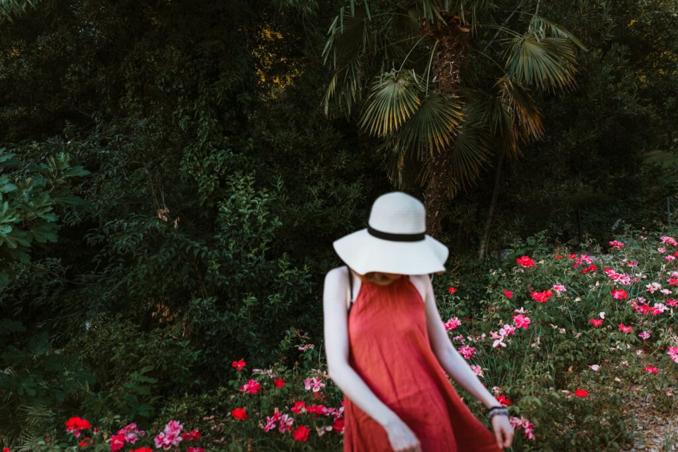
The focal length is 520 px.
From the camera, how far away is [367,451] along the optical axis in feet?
4.90

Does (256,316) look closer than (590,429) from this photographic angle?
No

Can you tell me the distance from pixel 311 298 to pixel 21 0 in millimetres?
4964

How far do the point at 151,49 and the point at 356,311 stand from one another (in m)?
7.27

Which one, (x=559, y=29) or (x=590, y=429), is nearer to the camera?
(x=590, y=429)

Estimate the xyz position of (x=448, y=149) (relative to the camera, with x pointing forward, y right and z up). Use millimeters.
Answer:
(6066, 1289, 896)

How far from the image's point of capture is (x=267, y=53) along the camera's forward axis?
8.13 metres

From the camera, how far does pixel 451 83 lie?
584 cm

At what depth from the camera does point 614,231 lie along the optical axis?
396 inches

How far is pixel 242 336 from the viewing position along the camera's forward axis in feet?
17.6

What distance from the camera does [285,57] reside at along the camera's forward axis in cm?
829

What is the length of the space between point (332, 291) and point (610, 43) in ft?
35.5

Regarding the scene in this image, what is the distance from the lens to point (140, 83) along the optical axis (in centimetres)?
780

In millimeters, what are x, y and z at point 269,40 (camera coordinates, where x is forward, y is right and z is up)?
(8180, -1098, 2941)

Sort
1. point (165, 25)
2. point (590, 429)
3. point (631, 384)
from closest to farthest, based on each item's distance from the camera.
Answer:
point (590, 429) → point (631, 384) → point (165, 25)

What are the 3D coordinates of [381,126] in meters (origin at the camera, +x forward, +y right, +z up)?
(6.84, 0.57, 1.33)

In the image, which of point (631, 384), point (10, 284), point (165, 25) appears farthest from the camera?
point (165, 25)

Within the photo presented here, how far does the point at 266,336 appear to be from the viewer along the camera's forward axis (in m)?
5.76

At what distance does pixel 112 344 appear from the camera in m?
4.96

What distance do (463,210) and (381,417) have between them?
7.45 m

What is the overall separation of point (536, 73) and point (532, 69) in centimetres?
5

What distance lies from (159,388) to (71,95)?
600 centimetres

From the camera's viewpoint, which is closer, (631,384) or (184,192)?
(631,384)
